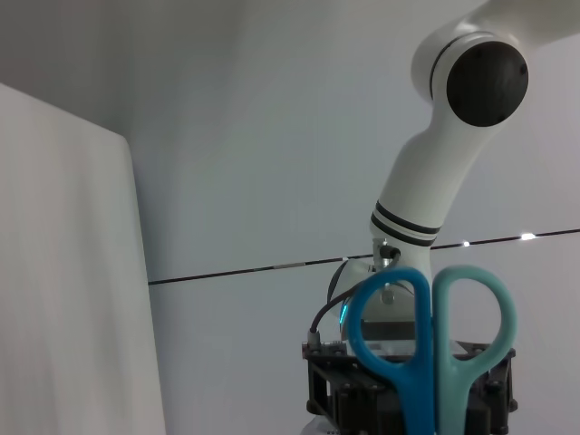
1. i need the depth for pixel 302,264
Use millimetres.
about 756 millimetres
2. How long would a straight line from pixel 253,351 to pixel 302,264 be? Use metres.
about 0.138 metres
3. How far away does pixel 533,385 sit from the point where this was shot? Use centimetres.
about 76.3 centimetres
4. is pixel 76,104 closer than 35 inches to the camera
yes
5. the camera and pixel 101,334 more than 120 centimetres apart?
no
